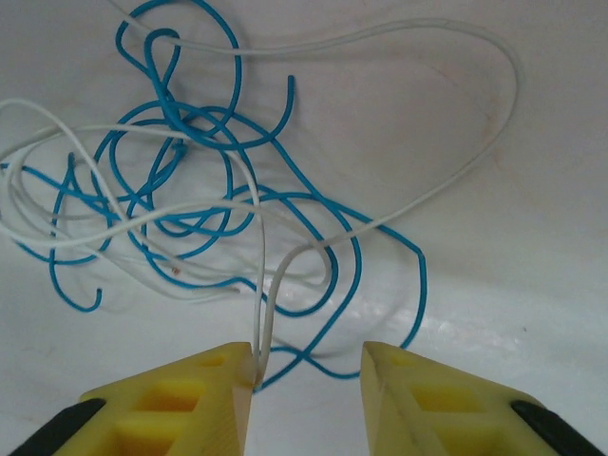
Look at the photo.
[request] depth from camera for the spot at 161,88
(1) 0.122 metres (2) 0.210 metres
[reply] 1
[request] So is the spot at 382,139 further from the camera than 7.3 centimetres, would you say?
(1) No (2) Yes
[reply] 2
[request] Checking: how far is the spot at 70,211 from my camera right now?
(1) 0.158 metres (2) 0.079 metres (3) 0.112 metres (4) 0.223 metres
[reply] 1
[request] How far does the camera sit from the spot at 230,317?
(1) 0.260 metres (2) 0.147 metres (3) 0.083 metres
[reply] 2
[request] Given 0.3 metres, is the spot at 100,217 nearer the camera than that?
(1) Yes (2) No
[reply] 1
